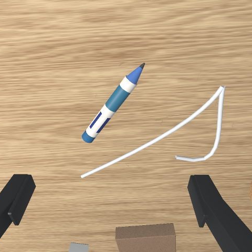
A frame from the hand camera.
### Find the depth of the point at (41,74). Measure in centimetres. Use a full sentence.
The range from the camera to the point at (41,74) is 20.3 centimetres.

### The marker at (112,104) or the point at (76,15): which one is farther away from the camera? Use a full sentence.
Checking the marker at (112,104) against the point at (76,15), the farther from the camera turns out to be the marker at (112,104).

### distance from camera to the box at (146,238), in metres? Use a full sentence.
From the viewpoint of this photo, the box at (146,238) is 0.335 metres away.

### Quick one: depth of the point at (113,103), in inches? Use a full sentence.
In camera coordinates, the point at (113,103) has a depth of 8.1 inches.

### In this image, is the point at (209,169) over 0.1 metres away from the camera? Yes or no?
Yes.

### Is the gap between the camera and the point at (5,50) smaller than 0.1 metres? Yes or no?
No.

